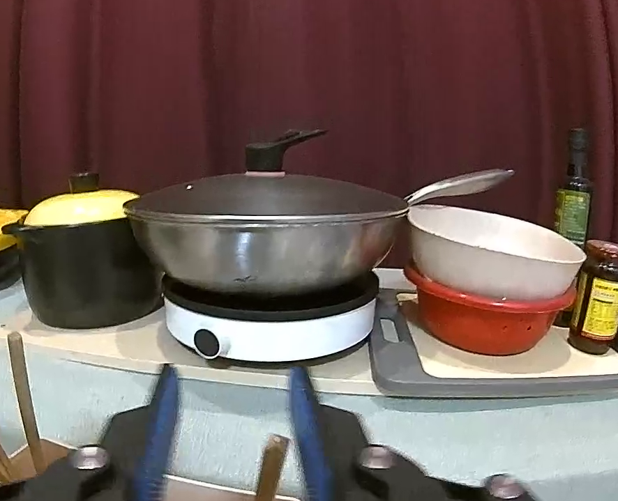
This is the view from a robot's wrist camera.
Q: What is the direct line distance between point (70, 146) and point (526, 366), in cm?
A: 95.6 cm.
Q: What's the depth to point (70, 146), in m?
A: 0.844 m.
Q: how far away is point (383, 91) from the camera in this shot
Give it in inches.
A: 30.3 in.
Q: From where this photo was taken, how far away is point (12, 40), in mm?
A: 797 mm.
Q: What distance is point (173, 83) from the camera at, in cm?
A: 81.6 cm.
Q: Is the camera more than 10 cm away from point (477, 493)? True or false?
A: False.
